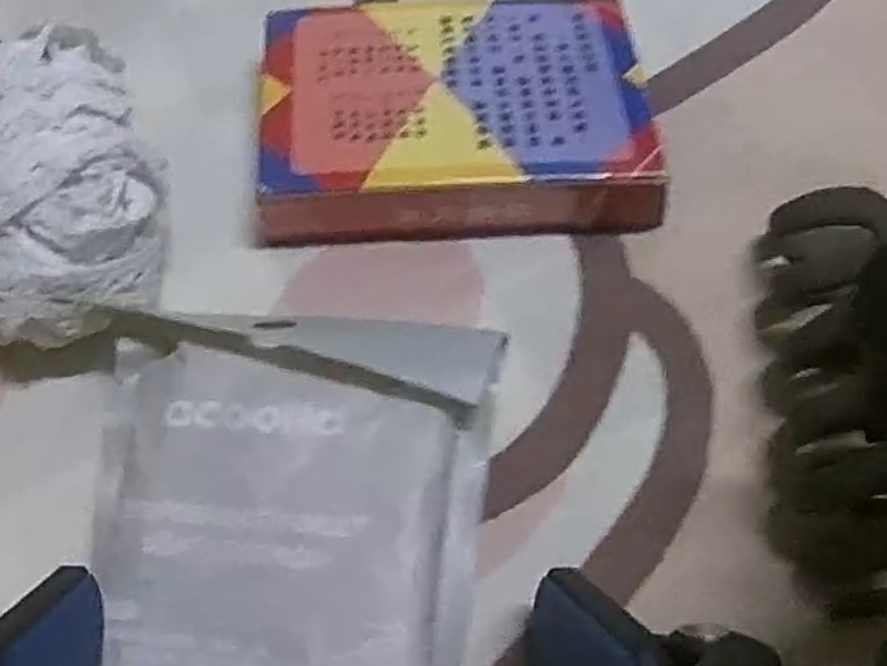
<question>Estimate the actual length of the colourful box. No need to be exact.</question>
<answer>9 cm</answer>
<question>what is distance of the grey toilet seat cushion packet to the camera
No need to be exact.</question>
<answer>16 cm</answer>
